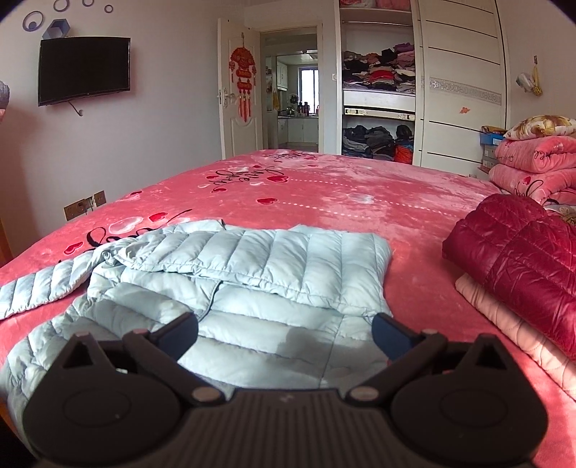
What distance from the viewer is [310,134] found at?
16.131ft

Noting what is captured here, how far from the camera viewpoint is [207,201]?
66.1 cm

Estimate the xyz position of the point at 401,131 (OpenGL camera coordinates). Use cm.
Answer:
(103.4, 111.3, -214.0)

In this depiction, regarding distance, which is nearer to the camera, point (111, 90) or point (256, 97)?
point (111, 90)

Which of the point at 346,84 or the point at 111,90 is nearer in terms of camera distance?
the point at 111,90

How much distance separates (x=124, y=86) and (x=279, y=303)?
69.14 inches

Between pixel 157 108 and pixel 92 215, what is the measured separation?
143.1 cm

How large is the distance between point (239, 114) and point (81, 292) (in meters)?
2.555

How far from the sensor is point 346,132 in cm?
229.2

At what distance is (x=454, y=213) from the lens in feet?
1.969

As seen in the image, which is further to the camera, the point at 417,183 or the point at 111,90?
the point at 111,90

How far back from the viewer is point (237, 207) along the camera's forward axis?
61.4cm

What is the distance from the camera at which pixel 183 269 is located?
1.030 ft

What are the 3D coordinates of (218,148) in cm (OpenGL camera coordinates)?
(-65.5, 98.0, -235.9)

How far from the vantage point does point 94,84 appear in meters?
1.012

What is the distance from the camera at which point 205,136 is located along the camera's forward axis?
7.058ft

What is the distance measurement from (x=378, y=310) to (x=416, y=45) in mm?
2385
